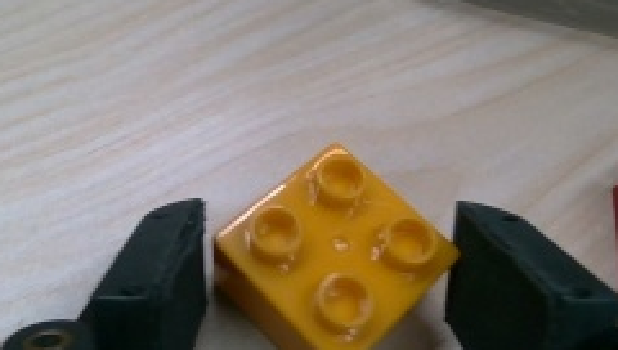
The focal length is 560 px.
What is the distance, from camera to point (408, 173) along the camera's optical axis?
131 millimetres

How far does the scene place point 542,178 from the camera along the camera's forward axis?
5.34 inches

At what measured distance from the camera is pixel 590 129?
0.146m

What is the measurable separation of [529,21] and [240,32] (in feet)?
0.268

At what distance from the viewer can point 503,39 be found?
159 millimetres

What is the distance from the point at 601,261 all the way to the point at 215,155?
0.089 meters

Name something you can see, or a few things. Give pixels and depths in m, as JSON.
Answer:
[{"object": "orange four-stud brick", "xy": [333, 263], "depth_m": 0.085}]

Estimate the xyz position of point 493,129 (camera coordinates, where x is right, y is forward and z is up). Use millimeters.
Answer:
(45, 141, 11)

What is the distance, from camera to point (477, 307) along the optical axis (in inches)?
3.39

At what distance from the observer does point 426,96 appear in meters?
0.144

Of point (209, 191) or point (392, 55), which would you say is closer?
point (209, 191)

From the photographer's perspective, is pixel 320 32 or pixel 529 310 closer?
pixel 529 310

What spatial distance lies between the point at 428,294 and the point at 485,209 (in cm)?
2.8

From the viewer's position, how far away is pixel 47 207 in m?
0.114

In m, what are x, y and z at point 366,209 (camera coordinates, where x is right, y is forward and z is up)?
(0.009, 0.090, -0.006)

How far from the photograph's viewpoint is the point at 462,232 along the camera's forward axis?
0.300ft

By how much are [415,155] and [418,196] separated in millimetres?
11
